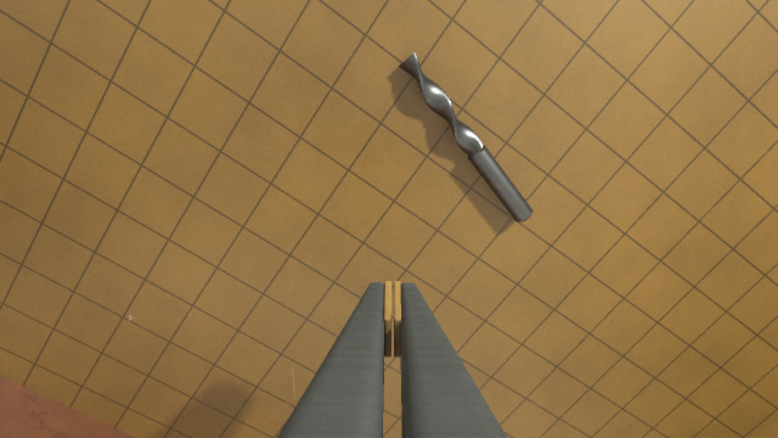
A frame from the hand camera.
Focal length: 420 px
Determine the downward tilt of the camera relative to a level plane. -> 71°
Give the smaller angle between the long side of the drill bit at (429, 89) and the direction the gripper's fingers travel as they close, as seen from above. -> 51°
